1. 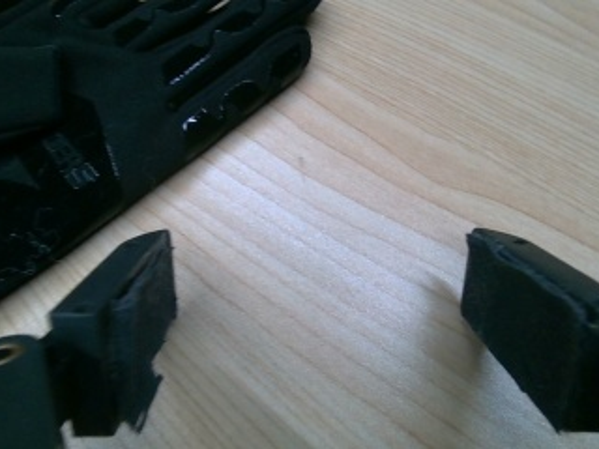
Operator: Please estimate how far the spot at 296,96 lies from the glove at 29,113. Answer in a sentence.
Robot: Measured point to point, the spot at 296,96 and the glove at 29,113 are 83 millimetres apart.
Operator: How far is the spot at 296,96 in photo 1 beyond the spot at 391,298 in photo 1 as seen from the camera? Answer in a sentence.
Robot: The spot at 296,96 in photo 1 sits deeper in the scene than the spot at 391,298 in photo 1, by 35 millimetres.
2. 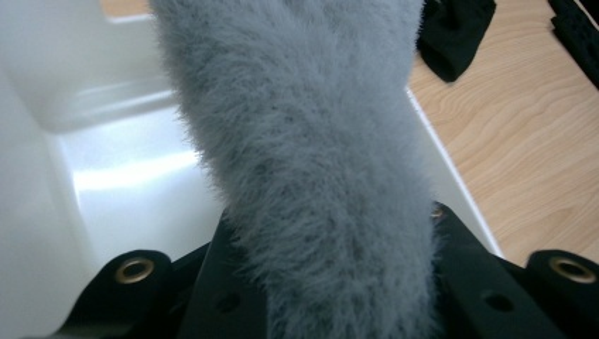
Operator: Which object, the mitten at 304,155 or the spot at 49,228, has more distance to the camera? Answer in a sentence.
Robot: Of the mitten at 304,155 and the spot at 49,228, the more remote from the camera is the spot at 49,228.
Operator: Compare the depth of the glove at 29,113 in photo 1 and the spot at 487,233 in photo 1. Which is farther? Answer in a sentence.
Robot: From the camera's viewpoint, the farther of the glove at 29,113 in photo 1 and the spot at 487,233 in photo 1 is the glove at 29,113 in photo 1.
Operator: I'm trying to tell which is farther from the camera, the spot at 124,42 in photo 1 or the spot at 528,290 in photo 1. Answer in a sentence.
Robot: Of the pair the spot at 124,42 in photo 1 and the spot at 528,290 in photo 1, the one farther out is the spot at 124,42 in photo 1.
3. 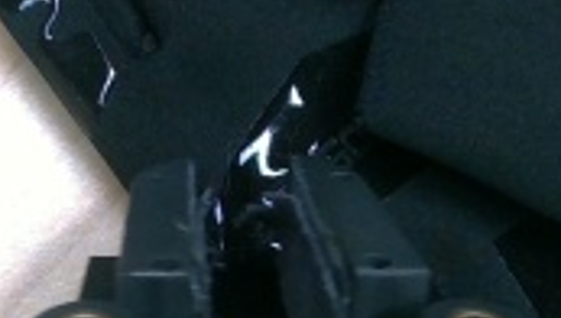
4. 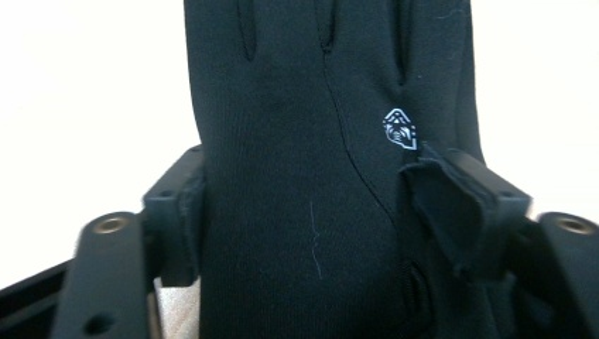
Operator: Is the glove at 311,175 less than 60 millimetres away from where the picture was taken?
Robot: No.
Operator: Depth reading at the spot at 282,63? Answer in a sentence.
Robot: The depth at the spot at 282,63 is 98 millimetres.
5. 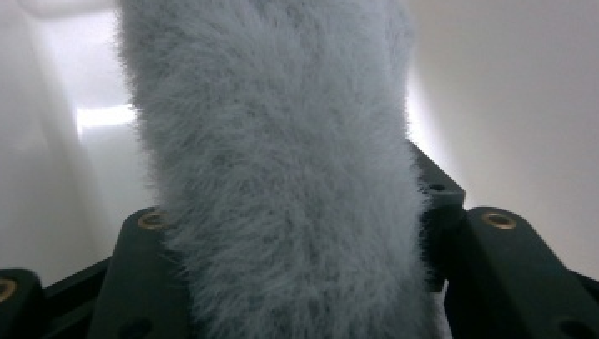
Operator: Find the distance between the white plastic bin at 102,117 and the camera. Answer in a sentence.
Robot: The distance between the lens and the white plastic bin at 102,117 is 156 millimetres.
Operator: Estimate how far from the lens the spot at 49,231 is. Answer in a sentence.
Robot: The range from the camera to the spot at 49,231 is 136 millimetres.
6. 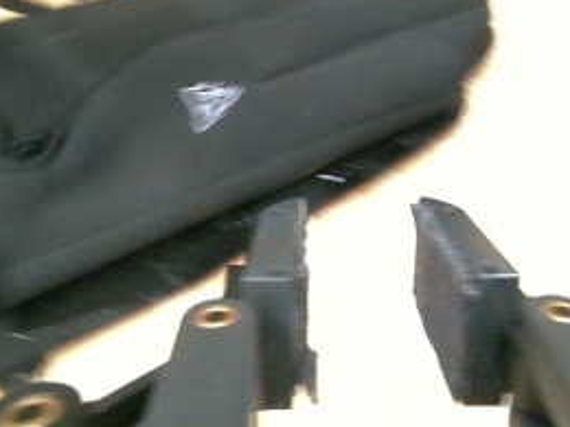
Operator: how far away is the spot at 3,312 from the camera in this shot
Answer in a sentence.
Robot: The spot at 3,312 has a depth from the camera of 143 millimetres.
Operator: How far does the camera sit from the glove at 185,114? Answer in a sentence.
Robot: The glove at 185,114 appears at a camera distance of 166 millimetres.
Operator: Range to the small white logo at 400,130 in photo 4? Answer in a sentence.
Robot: The small white logo at 400,130 in photo 4 is at a depth of 98 millimetres.
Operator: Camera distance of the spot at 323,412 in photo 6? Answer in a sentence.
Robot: The estimated depth of the spot at 323,412 in photo 6 from the camera is 109 millimetres.
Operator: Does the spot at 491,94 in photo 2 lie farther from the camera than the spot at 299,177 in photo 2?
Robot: Yes.
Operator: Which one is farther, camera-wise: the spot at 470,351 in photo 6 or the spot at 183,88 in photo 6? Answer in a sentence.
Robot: Of the spot at 470,351 in photo 6 and the spot at 183,88 in photo 6, the one farther from the camera is the spot at 183,88 in photo 6.
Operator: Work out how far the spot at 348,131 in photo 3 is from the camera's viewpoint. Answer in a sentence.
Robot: The camera is separated from the spot at 348,131 in photo 3 by 110 millimetres.
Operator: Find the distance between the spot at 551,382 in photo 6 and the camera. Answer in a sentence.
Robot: The spot at 551,382 in photo 6 sits 59 millimetres from the camera.
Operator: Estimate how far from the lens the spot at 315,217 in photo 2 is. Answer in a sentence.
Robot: Relative to the camera, the spot at 315,217 in photo 2 sits at a depth of 60 millimetres.
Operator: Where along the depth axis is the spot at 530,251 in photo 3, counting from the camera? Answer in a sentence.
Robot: The spot at 530,251 in photo 3 lies at roughly 107 millimetres from the camera.
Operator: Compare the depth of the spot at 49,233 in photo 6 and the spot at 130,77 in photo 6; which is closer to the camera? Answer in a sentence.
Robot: Comparing the spot at 49,233 in photo 6 and the spot at 130,77 in photo 6, the smaller distance from the camera belongs to the spot at 49,233 in photo 6.
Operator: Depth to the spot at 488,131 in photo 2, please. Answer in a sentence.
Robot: The spot at 488,131 in photo 2 is at a depth of 332 millimetres.
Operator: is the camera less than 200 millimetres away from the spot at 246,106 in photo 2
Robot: Yes.
